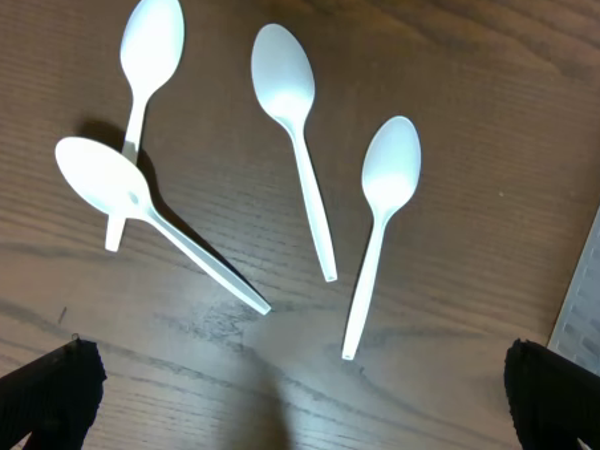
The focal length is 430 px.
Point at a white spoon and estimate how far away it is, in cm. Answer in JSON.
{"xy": [283, 77], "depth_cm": 26.6}
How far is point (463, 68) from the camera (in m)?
0.272
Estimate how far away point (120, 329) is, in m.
0.297
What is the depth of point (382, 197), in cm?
28.1
